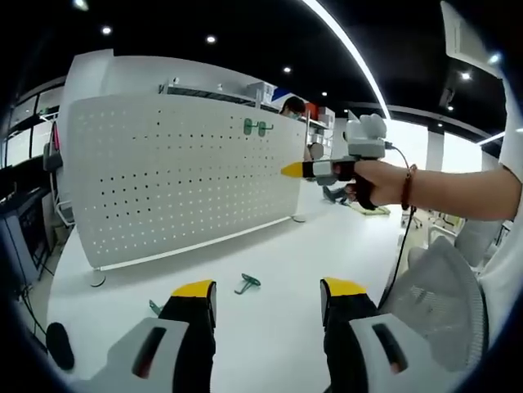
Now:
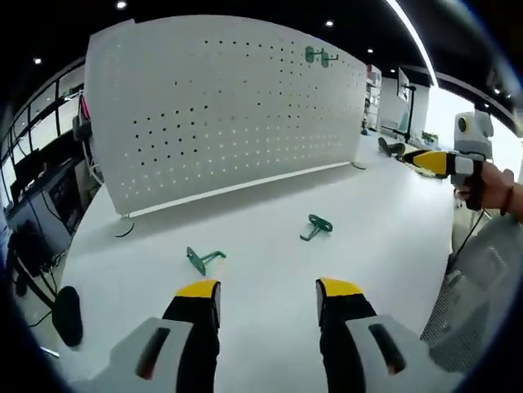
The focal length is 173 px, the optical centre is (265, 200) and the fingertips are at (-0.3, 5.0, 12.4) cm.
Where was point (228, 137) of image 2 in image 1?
[178, 198]
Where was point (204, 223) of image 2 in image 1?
[161, 280]
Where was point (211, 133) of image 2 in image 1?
[163, 194]
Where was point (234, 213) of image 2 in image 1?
[185, 271]
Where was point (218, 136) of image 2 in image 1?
[169, 197]
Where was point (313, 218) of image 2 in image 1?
[245, 276]
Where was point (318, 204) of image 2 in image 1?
[253, 263]
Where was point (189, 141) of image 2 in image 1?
[145, 200]
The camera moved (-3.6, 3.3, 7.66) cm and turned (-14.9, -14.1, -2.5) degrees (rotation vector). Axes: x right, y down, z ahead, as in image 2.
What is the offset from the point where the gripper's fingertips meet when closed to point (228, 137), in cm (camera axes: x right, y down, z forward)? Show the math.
Same point in image 1: (178, 198)
Lens distortion: too large to triangulate
Depth ≈ 31.1 cm
Right of the camera ≈ -7.1 cm
Down from the camera ≈ -12.1 cm
Offset = (right, down, depth) - fingertips = (-7.1, -12.1, 31.1) - (-0.3, 5.0, 12.4) = (-6.8, -17.1, 18.7) cm
Would the fingertips close on that exact spot? no
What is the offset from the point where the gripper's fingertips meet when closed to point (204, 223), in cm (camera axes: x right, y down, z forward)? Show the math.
Same point in image 1: (161, 280)
Lens distortion: too large to triangulate
Depth ≈ 27.7 cm
Right of the camera ≈ -10.3 cm
Down from the camera ≈ 3.9 cm
Offset = (right, down, depth) - fingertips = (-10.3, 3.9, 27.7) - (-0.3, 5.0, 12.4) = (-10.0, -1.1, 15.3) cm
Would the fingertips close on that exact spot? no
